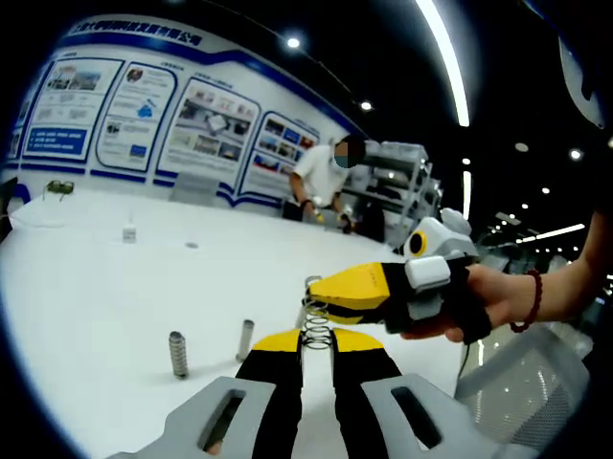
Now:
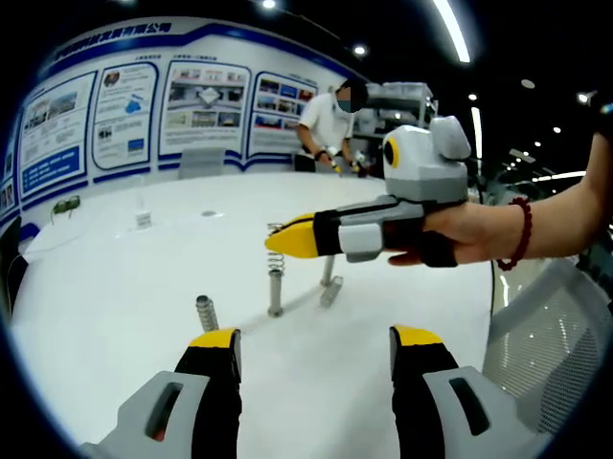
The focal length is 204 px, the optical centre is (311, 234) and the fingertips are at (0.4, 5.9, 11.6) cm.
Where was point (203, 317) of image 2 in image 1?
[174, 352]
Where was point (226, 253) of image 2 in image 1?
[203, 292]
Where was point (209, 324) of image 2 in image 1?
[179, 361]
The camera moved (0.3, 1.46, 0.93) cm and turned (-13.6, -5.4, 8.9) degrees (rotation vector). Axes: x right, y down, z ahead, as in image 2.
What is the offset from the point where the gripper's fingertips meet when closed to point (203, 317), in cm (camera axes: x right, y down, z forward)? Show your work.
In image 1: (174, 352)
Lens distortion: too large to triangulate
Estimated depth ≈ 14.3 cm
Right of the camera ≈ -9.1 cm
Down from the camera ≈ 7.0 cm
Offset = (right, down, depth) − fingertips = (-9.1, 7.0, 14.3) − (0.4, 5.9, 11.6) = (-9.5, 1.1, 2.7) cm
If I closed now, would that point be between the fingertips? no
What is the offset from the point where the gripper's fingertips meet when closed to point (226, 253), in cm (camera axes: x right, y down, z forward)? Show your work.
In image 1: (203, 292)
Lens distortion: too large to triangulate
Estimated depth ≈ 31.4 cm
Right of the camera ≈ -14.0 cm
Down from the camera ≈ 3.2 cm
Offset = (right, down, depth) − fingertips = (-14.0, 3.2, 31.4) − (0.4, 5.9, 11.6) = (-14.4, -2.7, 19.8) cm
If I closed now, would that point be between the fingertips? no
